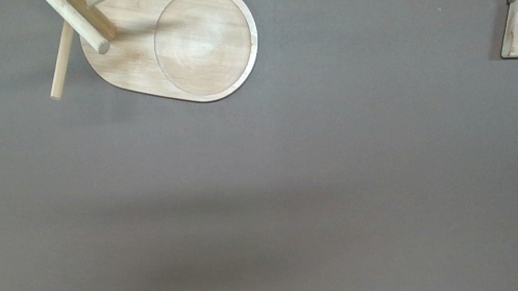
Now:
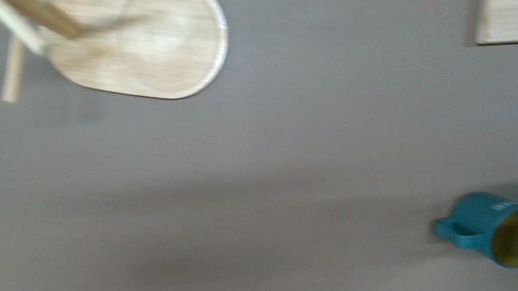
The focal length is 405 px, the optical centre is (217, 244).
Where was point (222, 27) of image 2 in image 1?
[253, 34]
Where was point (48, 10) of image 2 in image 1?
[93, 13]
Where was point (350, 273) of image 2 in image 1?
[368, 279]
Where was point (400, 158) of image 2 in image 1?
[422, 166]
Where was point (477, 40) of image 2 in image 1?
[502, 53]
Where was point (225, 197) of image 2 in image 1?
[249, 199]
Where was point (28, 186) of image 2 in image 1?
[59, 181]
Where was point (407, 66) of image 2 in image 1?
[431, 77]
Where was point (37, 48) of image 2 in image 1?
[95, 45]
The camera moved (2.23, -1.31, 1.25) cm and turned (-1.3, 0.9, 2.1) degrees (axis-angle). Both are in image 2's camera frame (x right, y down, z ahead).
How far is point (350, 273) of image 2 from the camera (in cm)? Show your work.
Same point in image 1: (368, 279)
Lens distortion: small
With the camera's turn undone = (368, 279) rotated by (1.3, -0.9, -2.1) degrees = (362, 264)
Shift in x = 362 - 350 = 12 px
Pixels from centre = 362 - 217 = 145 px
Depth = (focal length · move right - pixels from centre · move ahead) / shift = (405 · 2.23 - 145 · 1.25) / 12 = (903.15 - 181.25) / 12 = 721.9 / 12 = 60.2 cm
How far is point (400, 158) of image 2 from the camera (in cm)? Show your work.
Same point in image 1: (422, 166)
Lens distortion: small
With the camera's turn undone = (422, 166) rotated by (1.3, -0.9, -2.1) degrees = (412, 150)
Shift in x = 412 - 400 = 12 px
Pixels from centre = 412 - 217 = 195 px
Depth = (focal length · move right - pixels from centre · move ahead) / shift = (405 · 2.23 - 195 · 1.25) / 12 = (903.15 - 243.75) / 12 = 659.4 / 12 = 54.9 cm
